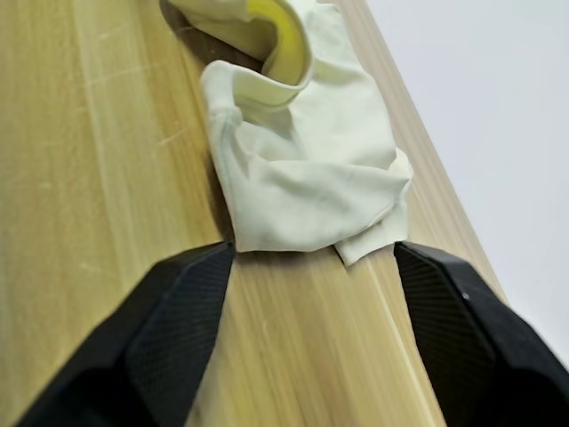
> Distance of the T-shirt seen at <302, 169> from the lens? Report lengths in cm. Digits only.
13.1
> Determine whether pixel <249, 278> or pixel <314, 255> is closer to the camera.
pixel <249, 278>
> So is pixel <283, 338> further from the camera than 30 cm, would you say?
No.
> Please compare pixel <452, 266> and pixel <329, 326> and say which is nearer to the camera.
pixel <452, 266>
